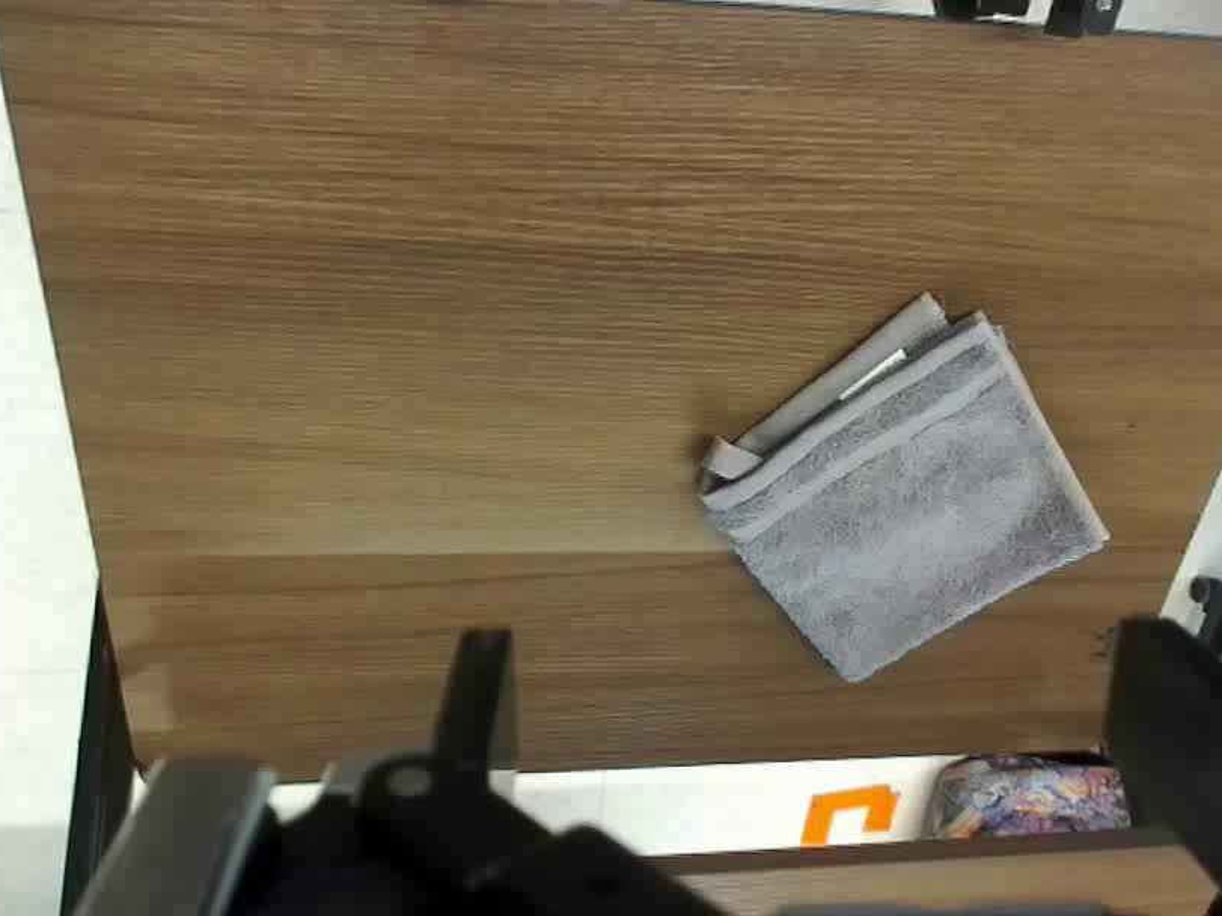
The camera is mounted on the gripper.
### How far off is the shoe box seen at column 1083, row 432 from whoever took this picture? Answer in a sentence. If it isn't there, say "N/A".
N/A

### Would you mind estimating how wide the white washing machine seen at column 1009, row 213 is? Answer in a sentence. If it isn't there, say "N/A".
N/A

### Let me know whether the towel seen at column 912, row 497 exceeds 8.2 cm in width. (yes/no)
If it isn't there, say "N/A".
yes

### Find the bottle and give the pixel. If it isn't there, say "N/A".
N/A

